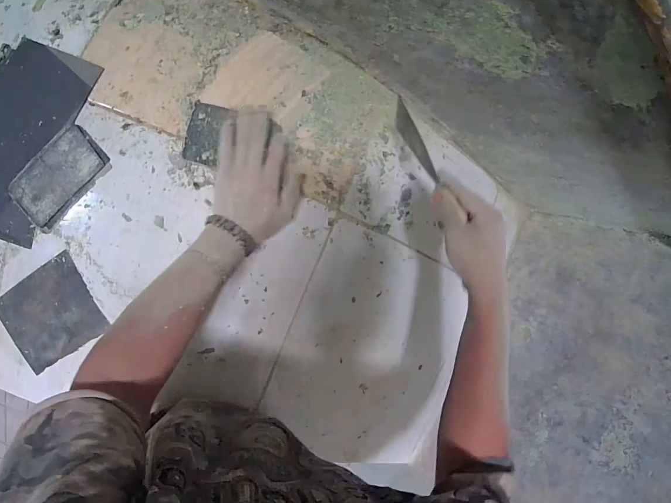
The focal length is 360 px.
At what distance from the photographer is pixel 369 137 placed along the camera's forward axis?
1.647ft

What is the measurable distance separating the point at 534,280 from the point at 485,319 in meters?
0.39

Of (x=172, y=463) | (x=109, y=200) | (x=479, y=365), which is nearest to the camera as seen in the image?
(x=172, y=463)

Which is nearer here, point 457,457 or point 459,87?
point 457,457

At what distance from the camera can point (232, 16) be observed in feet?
1.25

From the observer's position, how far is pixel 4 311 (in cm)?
30.9

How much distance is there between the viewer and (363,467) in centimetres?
66.8

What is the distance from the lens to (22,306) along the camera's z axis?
324 millimetres

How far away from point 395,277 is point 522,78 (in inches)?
13.86

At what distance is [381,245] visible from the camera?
0.54m

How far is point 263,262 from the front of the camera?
46.4cm

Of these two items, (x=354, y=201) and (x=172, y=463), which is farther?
(x=354, y=201)

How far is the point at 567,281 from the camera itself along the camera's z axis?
0.57m

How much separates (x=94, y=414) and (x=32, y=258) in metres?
0.26

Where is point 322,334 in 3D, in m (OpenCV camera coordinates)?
(-0.018, 0.121, 0.518)

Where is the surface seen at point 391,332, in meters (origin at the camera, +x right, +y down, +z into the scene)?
(0.094, 0.131, 0.581)

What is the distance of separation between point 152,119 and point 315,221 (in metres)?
0.25

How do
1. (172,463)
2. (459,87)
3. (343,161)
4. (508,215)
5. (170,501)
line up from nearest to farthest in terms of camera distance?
(170,501) < (172,463) < (459,87) < (343,161) < (508,215)

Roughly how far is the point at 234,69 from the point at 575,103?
402 mm

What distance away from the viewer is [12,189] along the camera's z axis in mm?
290

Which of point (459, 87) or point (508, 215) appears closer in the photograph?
point (459, 87)

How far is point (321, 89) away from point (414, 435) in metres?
0.67

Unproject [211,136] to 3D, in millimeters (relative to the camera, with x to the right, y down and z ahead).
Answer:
(-146, -139, 398)
